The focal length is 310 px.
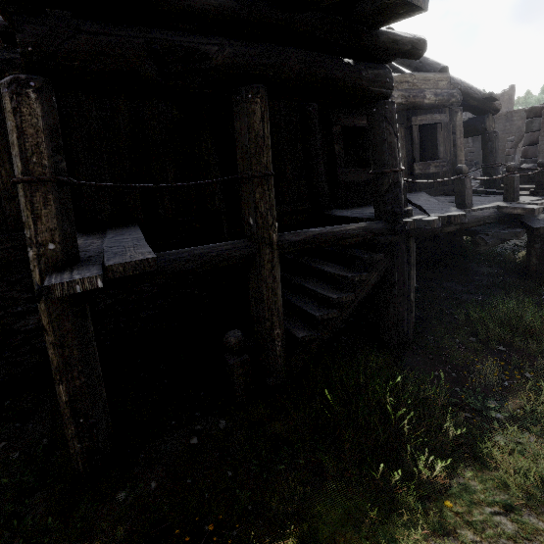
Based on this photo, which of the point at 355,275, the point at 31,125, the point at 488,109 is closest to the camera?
the point at 31,125

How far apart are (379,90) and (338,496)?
5035mm

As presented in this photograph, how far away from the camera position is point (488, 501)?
2.82m

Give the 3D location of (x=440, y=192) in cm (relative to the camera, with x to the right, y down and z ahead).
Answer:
(460, -221, 869)

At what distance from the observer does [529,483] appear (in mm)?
2822

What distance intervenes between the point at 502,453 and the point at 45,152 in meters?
5.20

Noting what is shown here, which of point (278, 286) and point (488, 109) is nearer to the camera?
point (278, 286)

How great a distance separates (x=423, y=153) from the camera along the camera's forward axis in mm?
8696

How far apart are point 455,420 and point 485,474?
2.44ft

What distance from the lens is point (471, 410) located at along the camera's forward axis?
157 inches

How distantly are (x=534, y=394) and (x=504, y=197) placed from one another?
415 centimetres

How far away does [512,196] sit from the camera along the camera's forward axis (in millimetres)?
6422

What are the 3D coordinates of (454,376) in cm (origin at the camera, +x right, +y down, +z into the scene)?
(257, 147, 461)

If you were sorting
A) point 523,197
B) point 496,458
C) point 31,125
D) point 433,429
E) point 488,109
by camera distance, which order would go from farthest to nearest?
point 488,109
point 523,197
point 433,429
point 496,458
point 31,125

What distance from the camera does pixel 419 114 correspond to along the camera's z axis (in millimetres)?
7944

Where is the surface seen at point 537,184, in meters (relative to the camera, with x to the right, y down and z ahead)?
(5.98, -2.00, 7.23)

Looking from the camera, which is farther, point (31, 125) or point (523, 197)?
point (523, 197)

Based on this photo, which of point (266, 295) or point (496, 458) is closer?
point (496, 458)

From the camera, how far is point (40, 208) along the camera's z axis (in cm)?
284

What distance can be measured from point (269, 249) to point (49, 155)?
2476 millimetres

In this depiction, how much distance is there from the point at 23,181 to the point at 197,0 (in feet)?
7.97

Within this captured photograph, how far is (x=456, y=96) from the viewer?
823 centimetres

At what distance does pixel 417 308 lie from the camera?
660 cm
